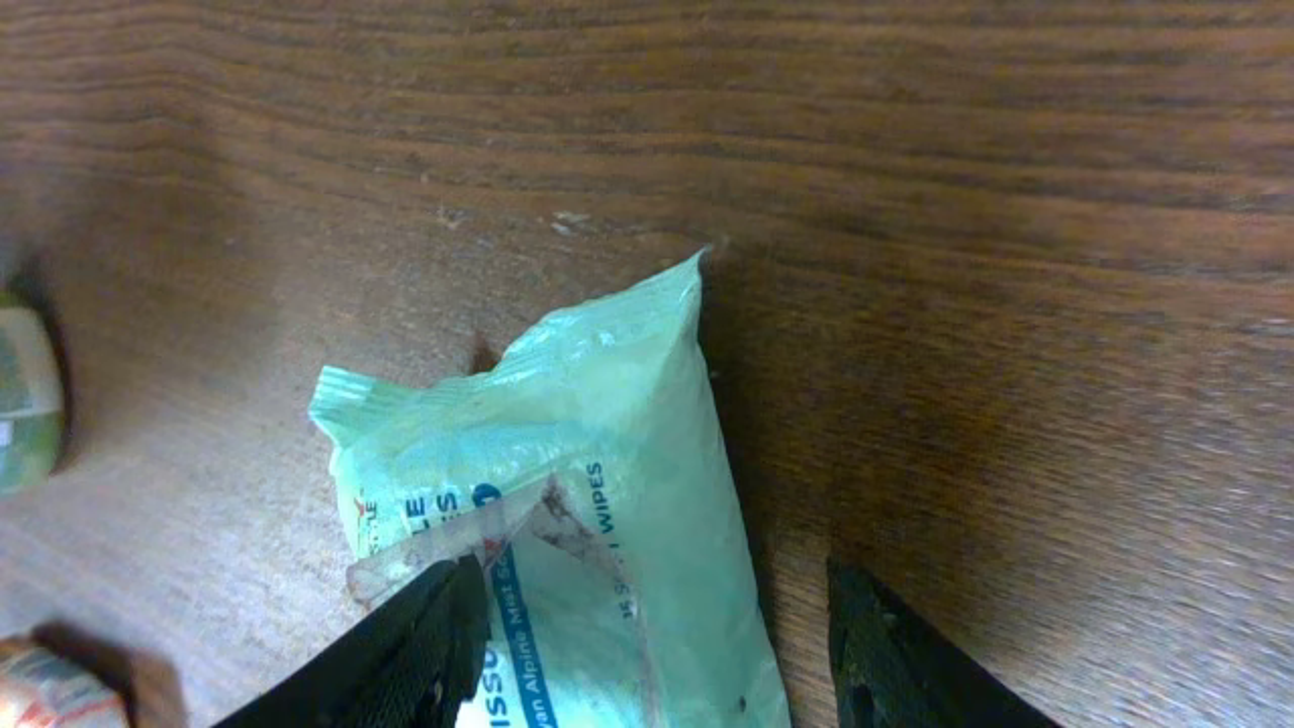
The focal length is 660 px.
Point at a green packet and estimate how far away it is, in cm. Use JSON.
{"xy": [631, 648], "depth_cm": 8.9}
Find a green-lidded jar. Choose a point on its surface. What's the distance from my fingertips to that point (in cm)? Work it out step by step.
Where the fingertips would meet: pixel (639, 603), depth: about 9.5 cm
Green-lidded jar: pixel (33, 401), depth: about 19.6 cm
Ahead = object depth - fingertip depth = 19.6 - 9.5 = 10.1 cm
Right of the fingertips: about -18.3 cm
Down from the fingertips: about -2.3 cm
Straight-line distance = sqrt(ahead^2 + right^2 + down^2) = sqrt(10.1^2 + (-18.3)^2 + (-2.3)^2) = 21.0 cm
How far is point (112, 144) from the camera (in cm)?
18.7
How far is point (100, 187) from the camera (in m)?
0.192
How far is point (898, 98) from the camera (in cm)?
9.4
